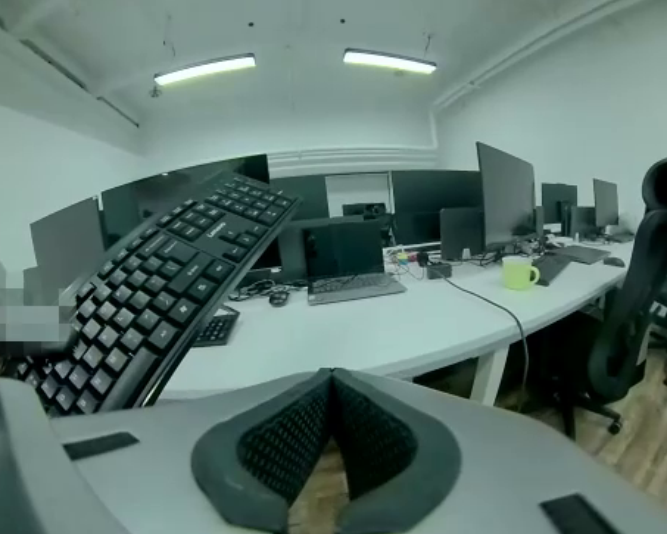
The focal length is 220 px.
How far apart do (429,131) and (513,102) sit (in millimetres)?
1578

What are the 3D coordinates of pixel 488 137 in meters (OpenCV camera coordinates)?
(2.261, -1.869, 2.565)

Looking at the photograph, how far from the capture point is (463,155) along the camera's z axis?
3084mm

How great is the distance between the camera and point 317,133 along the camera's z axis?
312.9 cm

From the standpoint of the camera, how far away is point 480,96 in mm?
2443

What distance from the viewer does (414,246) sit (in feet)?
3.760

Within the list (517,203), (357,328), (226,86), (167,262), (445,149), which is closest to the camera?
(167,262)

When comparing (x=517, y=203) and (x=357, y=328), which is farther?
(x=517, y=203)

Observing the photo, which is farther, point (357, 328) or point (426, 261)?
point (426, 261)

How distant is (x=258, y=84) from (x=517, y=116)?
12.087 feet

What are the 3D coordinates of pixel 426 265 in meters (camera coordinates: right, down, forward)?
(0.371, -0.005, 0.852)

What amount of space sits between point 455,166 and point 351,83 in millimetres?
2216

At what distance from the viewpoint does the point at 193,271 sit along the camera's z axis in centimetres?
17.5

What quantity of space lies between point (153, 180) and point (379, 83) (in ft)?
12.754

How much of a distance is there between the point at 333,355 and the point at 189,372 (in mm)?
279

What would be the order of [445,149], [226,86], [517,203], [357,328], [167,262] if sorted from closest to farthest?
[167,262] < [357,328] < [517,203] < [226,86] < [445,149]

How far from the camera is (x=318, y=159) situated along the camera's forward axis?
3293mm

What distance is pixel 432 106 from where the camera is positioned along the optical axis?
3265 mm

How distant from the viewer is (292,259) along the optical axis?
2.827ft

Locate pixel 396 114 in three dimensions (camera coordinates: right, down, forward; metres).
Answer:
(1.083, -2.592, 3.232)

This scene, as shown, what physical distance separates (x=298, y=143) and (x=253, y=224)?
136.87 inches

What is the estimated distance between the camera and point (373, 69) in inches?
110.59

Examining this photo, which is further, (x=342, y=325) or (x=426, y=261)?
(x=426, y=261)
